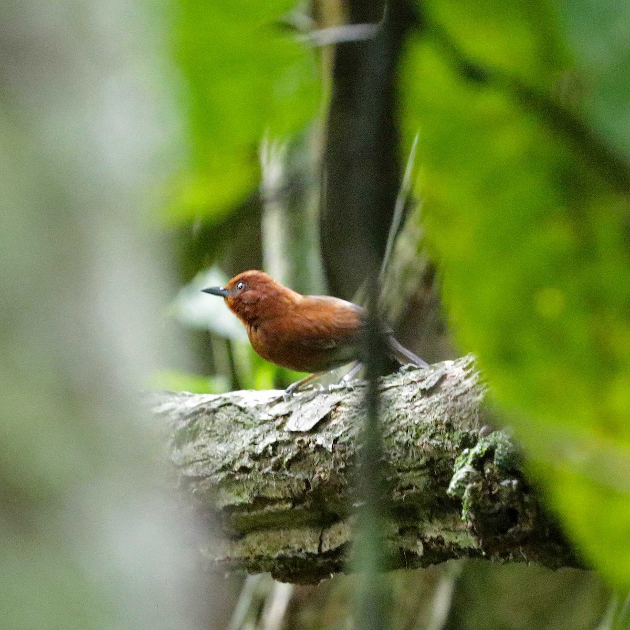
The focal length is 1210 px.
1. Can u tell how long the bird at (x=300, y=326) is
14.1 cm.
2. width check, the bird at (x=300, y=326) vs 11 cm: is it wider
No.
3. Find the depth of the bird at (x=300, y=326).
71.6 cm.
